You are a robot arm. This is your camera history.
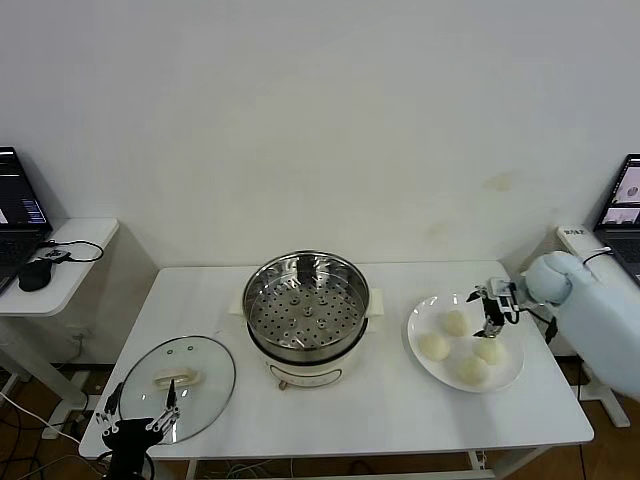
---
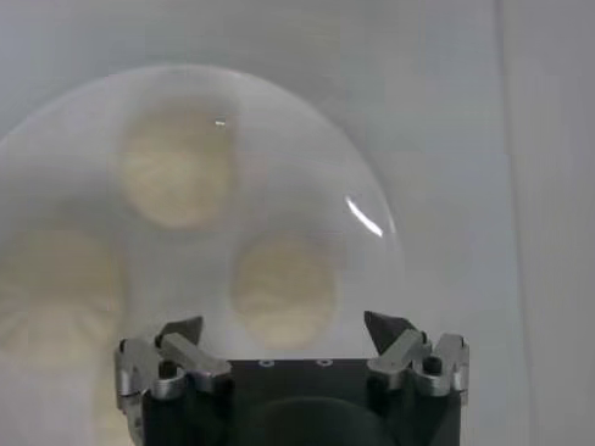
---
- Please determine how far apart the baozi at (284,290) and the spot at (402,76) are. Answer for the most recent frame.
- approx. 232 mm
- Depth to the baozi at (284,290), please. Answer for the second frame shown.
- approx. 318 mm
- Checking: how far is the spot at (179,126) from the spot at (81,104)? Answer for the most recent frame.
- approx. 65 mm
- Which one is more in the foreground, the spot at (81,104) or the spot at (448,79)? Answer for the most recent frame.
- the spot at (81,104)
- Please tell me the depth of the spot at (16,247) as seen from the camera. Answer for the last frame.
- approx. 236 mm
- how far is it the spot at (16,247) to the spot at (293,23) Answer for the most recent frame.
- approx. 273 mm
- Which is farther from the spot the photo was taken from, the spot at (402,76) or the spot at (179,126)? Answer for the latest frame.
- the spot at (402,76)
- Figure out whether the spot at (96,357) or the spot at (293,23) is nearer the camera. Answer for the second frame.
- the spot at (96,357)
